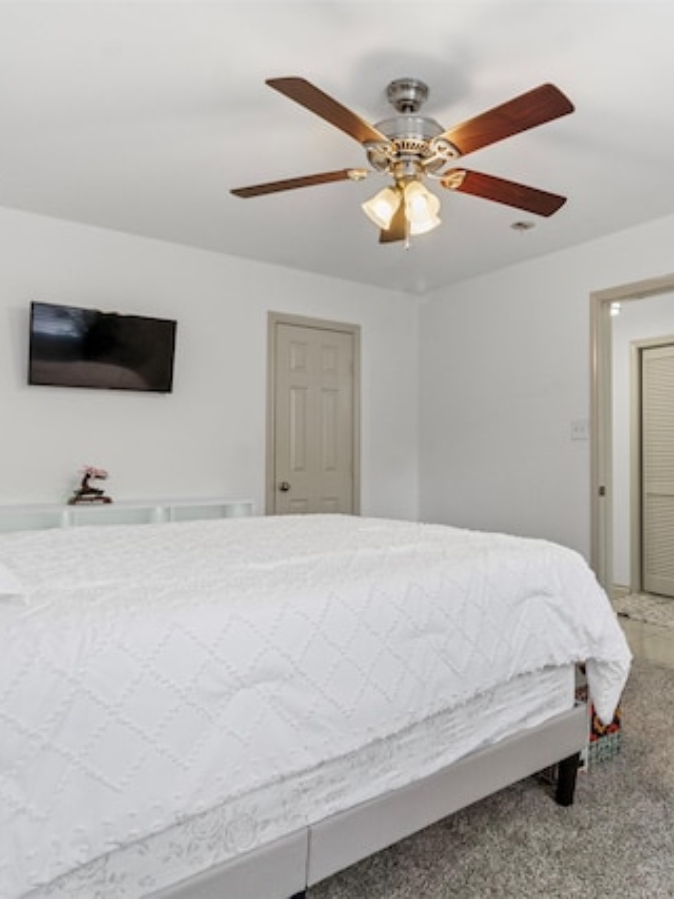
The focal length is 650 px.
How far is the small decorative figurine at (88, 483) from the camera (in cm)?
368.0
